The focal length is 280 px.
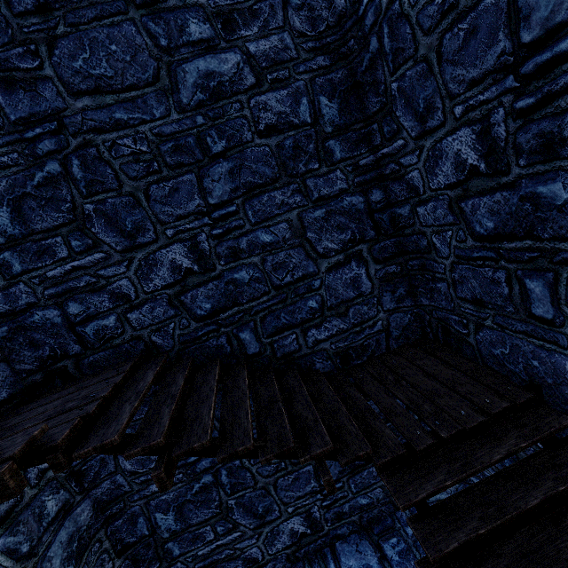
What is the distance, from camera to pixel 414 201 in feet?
13.0

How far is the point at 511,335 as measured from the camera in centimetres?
323

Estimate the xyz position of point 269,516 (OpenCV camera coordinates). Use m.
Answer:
(-0.25, 4.03, 4.93)

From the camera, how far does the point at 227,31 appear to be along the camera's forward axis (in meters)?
3.78

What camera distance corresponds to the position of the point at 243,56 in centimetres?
385

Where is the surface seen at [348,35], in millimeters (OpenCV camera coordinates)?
(871, -3359, 3846)

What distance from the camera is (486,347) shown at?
368 cm

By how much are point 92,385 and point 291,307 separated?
109 inches

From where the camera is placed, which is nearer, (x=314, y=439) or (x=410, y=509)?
(x=314, y=439)

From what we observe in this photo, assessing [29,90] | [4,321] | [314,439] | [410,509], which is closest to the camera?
[314,439]

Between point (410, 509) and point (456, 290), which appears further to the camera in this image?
point (410, 509)

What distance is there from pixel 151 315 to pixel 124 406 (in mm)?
1533

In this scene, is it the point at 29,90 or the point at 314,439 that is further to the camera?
the point at 29,90

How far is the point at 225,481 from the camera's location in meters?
4.70

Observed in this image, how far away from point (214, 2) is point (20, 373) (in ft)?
18.2

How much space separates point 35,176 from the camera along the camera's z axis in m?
3.64

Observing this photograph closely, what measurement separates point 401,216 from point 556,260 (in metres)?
2.07

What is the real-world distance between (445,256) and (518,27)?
231 cm

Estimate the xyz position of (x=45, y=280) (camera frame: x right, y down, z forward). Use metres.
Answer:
(-3.21, -0.05, 3.83)

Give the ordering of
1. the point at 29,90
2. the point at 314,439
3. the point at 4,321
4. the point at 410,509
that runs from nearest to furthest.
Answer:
the point at 314,439, the point at 29,90, the point at 4,321, the point at 410,509

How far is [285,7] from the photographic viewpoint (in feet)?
12.6

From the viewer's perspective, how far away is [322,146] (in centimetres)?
419

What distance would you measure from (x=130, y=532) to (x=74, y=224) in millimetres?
4798
